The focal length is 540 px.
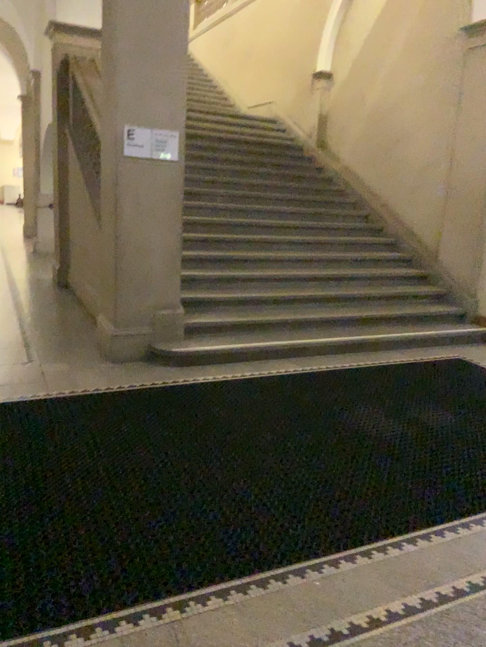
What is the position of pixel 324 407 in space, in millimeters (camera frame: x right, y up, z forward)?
(568, -628, 3715)

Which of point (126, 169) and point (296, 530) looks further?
point (126, 169)

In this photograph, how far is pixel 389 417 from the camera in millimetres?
3594

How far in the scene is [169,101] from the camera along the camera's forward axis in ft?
13.3

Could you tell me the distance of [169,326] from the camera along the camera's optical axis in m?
4.79

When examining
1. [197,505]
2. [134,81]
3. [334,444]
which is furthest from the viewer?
[134,81]

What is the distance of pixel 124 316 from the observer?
4.39 metres

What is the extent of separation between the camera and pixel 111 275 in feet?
14.4

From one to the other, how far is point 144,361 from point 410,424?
2.15 m

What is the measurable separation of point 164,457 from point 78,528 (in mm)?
725

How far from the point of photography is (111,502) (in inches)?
95.4

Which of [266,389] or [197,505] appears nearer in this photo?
[197,505]

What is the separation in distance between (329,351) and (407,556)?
9.18 ft

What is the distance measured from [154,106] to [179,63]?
1.28ft

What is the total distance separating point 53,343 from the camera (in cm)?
472

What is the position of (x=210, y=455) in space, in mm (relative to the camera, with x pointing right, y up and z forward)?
(-176, -765, 2955)

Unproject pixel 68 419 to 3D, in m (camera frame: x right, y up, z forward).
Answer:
(-1.06, -0.63, 3.27)

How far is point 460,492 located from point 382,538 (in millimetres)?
634

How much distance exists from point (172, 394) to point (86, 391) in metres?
0.59

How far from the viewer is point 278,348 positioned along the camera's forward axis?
15.9 ft

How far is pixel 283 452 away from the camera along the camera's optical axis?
302cm

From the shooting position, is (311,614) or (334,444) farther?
(334,444)

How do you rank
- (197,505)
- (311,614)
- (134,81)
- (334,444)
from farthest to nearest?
1. (134,81)
2. (334,444)
3. (197,505)
4. (311,614)
